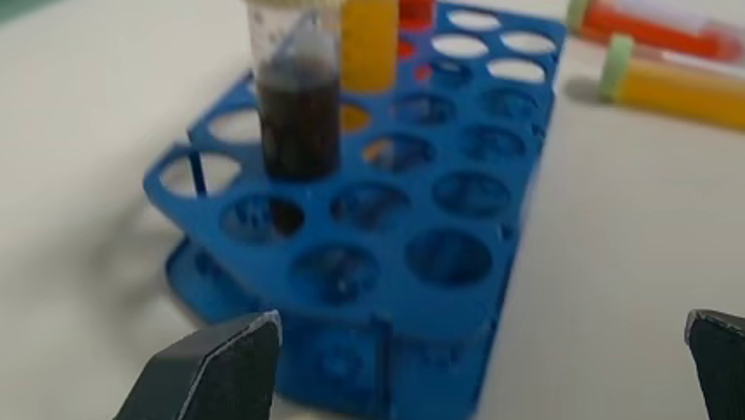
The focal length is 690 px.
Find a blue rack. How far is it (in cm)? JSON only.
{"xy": [383, 257], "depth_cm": 20.9}
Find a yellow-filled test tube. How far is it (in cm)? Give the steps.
Pixel: (641, 78)
Opposite edges: (698, 118), (713, 61)
Apparent span = sqrt((713 - 698)^2 + (118 - 61)^2) = 59 px
Physical span: about 3.3 cm
Distance = focal length * physical span / apparent span = 690 * 3.3 / 59 = 38.6 cm
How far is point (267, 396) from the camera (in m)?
0.098
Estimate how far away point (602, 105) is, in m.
0.391
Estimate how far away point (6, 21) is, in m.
0.439
